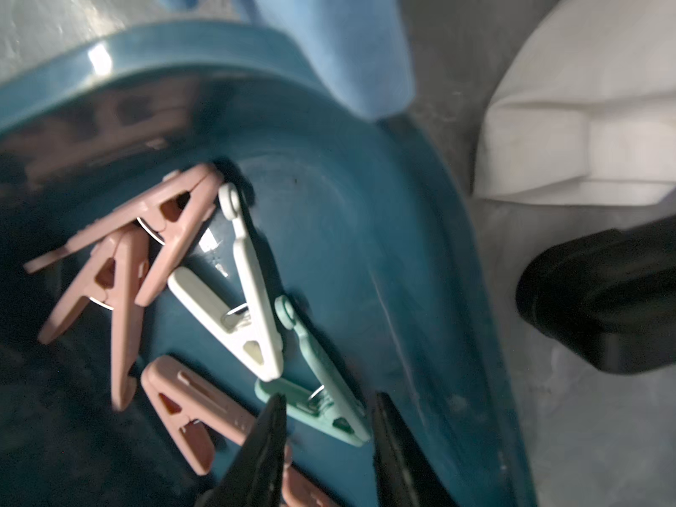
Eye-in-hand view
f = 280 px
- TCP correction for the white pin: Left: 3.2 cm, up: 0.5 cm.
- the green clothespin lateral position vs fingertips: Right: 0.3 cm.
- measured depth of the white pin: 11.9 cm.
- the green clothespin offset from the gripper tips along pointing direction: 2.4 cm.
